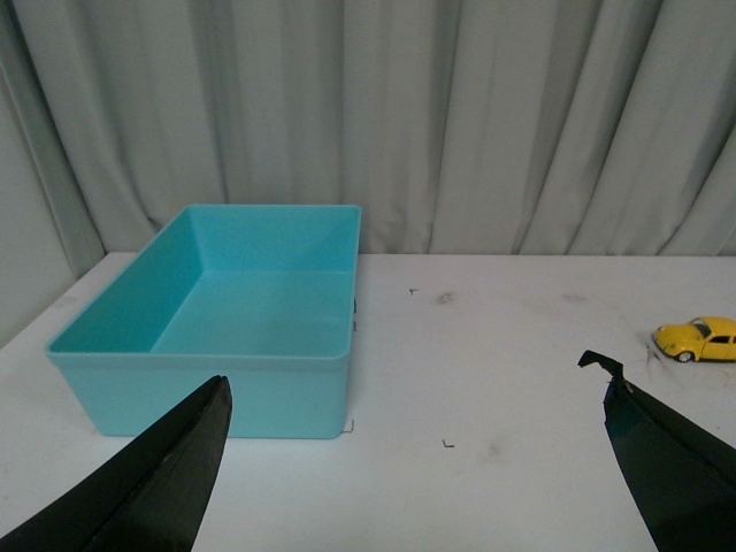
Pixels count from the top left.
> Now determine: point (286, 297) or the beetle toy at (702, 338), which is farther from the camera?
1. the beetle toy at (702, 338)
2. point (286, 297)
2
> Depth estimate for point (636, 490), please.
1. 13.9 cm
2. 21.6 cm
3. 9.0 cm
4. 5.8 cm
3
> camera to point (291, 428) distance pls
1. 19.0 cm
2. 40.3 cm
2
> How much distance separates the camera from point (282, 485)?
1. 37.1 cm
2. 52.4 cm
1
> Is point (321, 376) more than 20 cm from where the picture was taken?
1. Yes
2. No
1
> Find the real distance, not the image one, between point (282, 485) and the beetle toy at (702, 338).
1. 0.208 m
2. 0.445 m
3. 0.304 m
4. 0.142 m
2
